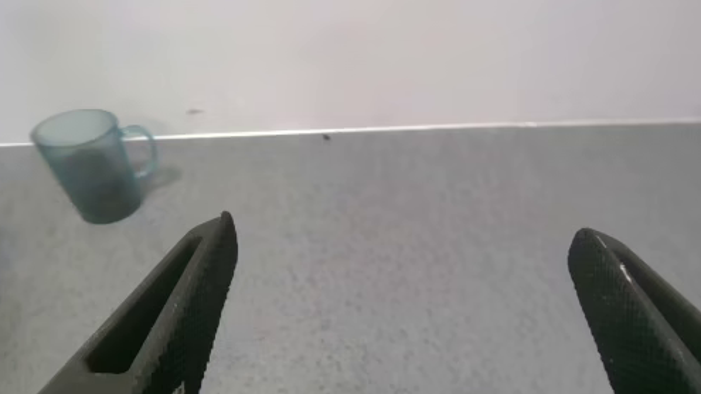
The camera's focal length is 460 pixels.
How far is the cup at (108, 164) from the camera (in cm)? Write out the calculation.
Physical size ~ 13.1 cm
Edge pixels: (74, 111), (137, 208)
Size in pixels = sqrt((137 - 74)**2 + (208 - 111)**2) = 116 px
Depth = focal length * physical size / size in pixels = 460 * 13.1 / 116 = 51.9 cm
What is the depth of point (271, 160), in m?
0.65
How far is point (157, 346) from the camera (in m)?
0.08
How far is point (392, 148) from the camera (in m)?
0.69
